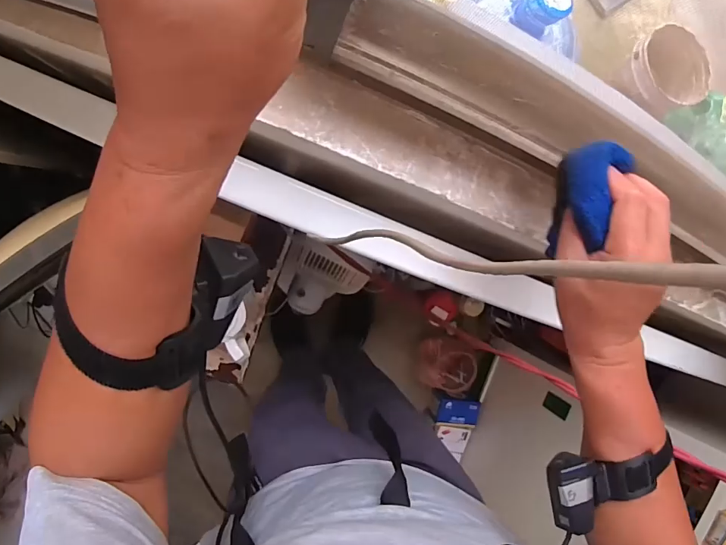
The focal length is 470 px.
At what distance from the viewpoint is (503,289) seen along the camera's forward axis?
19.56 inches

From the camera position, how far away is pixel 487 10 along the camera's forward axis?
57.5 centimetres

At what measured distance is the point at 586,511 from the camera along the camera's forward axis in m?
0.31

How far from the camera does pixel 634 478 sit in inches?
11.56

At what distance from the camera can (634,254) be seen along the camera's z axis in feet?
0.88

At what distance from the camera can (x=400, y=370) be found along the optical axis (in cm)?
141.2

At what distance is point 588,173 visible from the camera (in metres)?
0.29

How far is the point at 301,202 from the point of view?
0.47 metres

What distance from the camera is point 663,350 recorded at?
59.7 cm
